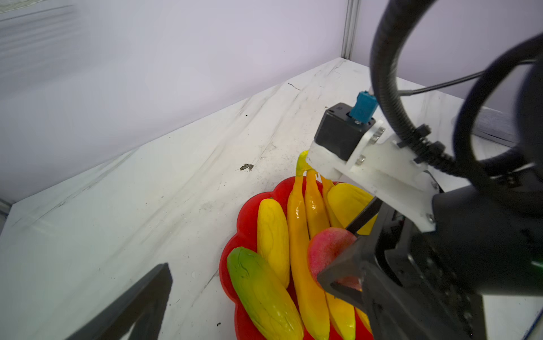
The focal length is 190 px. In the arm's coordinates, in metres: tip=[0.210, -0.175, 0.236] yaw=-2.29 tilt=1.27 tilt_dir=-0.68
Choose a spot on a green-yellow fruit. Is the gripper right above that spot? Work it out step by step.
Green-yellow fruit: pixel (266, 301)
Where the gripper would land: (283, 331)
Error right in the image ≈ -0.017 m
Error up in the image ≈ 0.024 m
Image right, in the arm's axes = (cos(yaw), sin(yaw)) = (cos(-2.29), sin(-2.29)) = (-0.659, -0.752)
Image up, in the arm's axes = (-sin(yaw), cos(yaw)) = (0.752, -0.659)
Move = error right × image right + error up × image up = -0.017 × (-0.659, -0.752) + 0.024 × (0.752, -0.659) = (0.029, -0.003) m
New position = tip + move = (0.210, -0.175) + (0.029, -0.003) = (0.239, -0.178) m
Length of the move = √(0.029² + (-0.003)²) = 0.029 m
Lined up (within 0.02 m)? 0.029 ≥ 0.02, so no
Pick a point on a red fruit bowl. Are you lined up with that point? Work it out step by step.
Red fruit bowl: pixel (244, 238)
Where the gripper would land: (283, 331)
Error right in the image ≈ -0.054 m
Error up in the image ≈ 0.109 m
Image right, in the arm's axes = (cos(yaw), sin(yaw)) = (cos(-2.29), sin(-2.29)) = (-0.659, -0.752)
Image up, in the arm's axes = (-sin(yaw), cos(yaw)) = (0.752, -0.659)
Move = error right × image right + error up × image up = -0.054 × (-0.659, -0.752) + 0.109 × (0.752, -0.659) = (0.118, -0.031) m
New position = tip + move = (0.210, -0.175) + (0.118, -0.031) = (0.328, -0.206) m
Length of the move = √(0.118² + (-0.031)²) = 0.122 m
Lined up (within 0.02 m)? 0.122 ≥ 0.02, so no
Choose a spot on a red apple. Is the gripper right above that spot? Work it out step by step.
Red apple: pixel (332, 240)
Where the gripper would land: (283, 331)
Error right in the image ≈ 0.058 m
Error up in the image ≈ 0.057 m
Image right, in the arm's axes = (cos(yaw), sin(yaw)) = (cos(-2.29), sin(-2.29)) = (-0.659, -0.752)
Image up, in the arm's axes = (-sin(yaw), cos(yaw)) = (0.752, -0.659)
Move = error right × image right + error up × image up = 0.058 × (-0.659, -0.752) + 0.057 × (0.752, -0.659) = (0.005, -0.081) m
New position = tip + move = (0.210, -0.175) + (0.005, -0.081) = (0.215, -0.256) m
Length of the move = √(0.005² + (-0.081)²) = 0.081 m
Lined up (within 0.02 m)? 0.081 ≥ 0.02, so no
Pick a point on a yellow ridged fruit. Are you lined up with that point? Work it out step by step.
Yellow ridged fruit: pixel (272, 228)
Where the gripper would land: (283, 331)
Error right in the image ≈ -0.009 m
Error up in the image ≈ 0.112 m
Image right, in the arm's axes = (cos(yaw), sin(yaw)) = (cos(-2.29), sin(-2.29)) = (-0.659, -0.752)
Image up, in the arm's axes = (-sin(yaw), cos(yaw)) = (0.752, -0.659)
Move = error right × image right + error up × image up = -0.009 × (-0.659, -0.752) + 0.112 × (0.752, -0.659) = (0.090, -0.067) m
New position = tip + move = (0.210, -0.175) + (0.090, -0.067) = (0.300, -0.242) m
Length of the move = √(0.090² + (-0.067)²) = 0.112 m
Lined up (within 0.02 m)? 0.112 ≥ 0.02, so no
